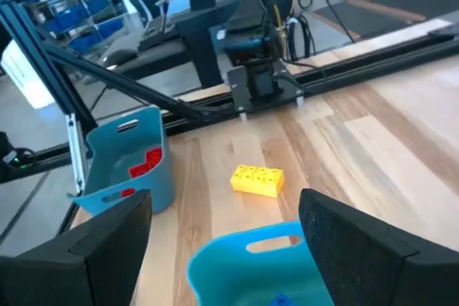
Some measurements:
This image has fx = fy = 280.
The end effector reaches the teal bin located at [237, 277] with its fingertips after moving 2.2 cm to the right, 13.7 cm down and 9.8 cm forward.
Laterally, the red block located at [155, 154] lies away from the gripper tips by 9.2 cm to the left.
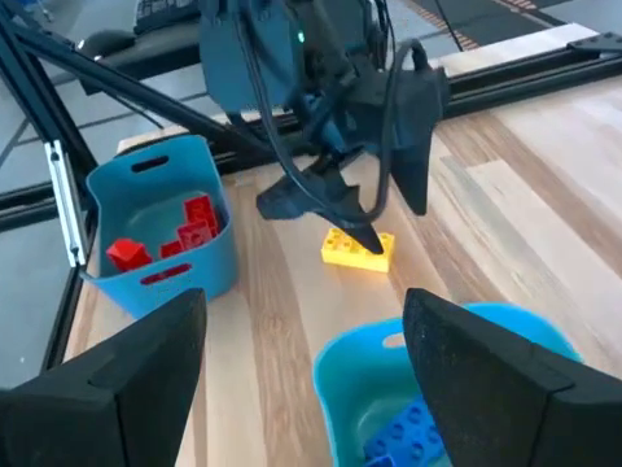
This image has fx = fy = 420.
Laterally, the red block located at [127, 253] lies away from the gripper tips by 14.7 cm to the left.
